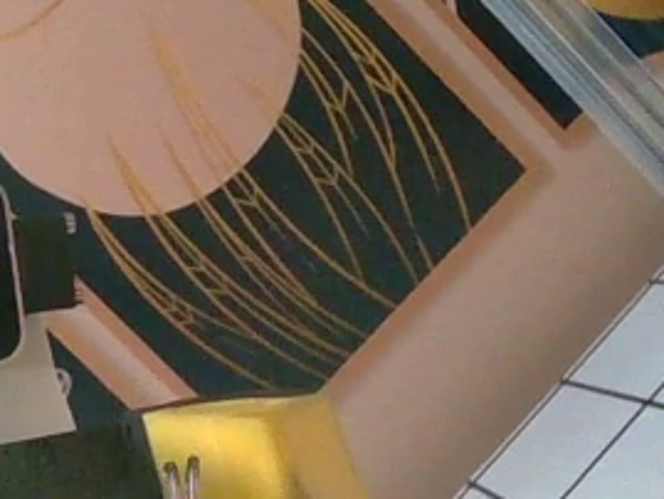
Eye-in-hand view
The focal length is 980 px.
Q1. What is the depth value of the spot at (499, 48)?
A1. around 79.8 cm

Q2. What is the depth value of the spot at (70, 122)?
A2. around 70.7 cm

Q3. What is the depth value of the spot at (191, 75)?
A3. around 73.2 cm

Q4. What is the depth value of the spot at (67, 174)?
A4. around 70.6 cm

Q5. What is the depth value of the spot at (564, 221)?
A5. around 80.9 cm

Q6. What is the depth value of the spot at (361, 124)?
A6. around 76.8 cm

